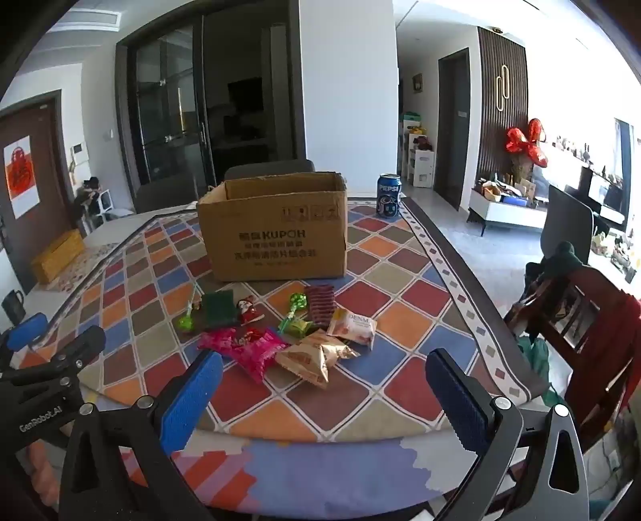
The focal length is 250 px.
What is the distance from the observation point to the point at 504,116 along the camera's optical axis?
162.0cm

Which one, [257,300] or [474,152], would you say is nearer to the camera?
[257,300]

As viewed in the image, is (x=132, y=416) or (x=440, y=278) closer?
(x=132, y=416)

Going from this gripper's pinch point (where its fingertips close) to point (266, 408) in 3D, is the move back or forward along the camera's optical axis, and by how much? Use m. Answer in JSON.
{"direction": "forward", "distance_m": 0.098}

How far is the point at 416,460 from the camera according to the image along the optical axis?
173 millimetres

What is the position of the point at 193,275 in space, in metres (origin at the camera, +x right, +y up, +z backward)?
(-0.260, 0.002, -0.444)

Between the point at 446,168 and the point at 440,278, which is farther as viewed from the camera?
the point at 446,168

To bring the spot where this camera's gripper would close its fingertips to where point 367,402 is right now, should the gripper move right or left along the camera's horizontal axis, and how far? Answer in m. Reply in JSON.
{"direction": "right", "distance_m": 0.043}

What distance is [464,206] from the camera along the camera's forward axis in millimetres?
2475

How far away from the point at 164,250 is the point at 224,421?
1.659 ft

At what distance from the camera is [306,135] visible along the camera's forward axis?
1.376 meters

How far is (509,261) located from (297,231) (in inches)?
85.75

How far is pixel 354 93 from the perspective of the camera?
120.8 cm

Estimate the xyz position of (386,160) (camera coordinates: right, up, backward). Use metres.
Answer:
(0.411, 0.763, -1.473)

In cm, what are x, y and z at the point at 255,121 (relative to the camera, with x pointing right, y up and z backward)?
(-85.3, 192.2, -254.3)

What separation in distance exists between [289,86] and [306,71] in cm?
19.6

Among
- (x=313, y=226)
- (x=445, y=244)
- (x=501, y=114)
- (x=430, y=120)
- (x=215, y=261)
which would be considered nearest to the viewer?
(x=313, y=226)

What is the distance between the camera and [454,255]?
18.19 inches

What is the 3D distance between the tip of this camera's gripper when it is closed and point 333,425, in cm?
13.6

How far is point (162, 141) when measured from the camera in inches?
57.15

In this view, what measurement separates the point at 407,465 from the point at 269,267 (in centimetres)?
33.8

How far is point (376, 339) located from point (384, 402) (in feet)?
0.309

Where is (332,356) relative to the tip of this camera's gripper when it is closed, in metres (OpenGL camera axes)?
(0.008, -0.050, -0.128)

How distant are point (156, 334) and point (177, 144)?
1849 mm

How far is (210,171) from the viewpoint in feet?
5.237

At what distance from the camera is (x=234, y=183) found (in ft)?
1.457

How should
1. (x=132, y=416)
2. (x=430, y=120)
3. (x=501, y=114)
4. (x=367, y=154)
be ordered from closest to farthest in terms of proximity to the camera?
(x=132, y=416) → (x=367, y=154) → (x=501, y=114) → (x=430, y=120)
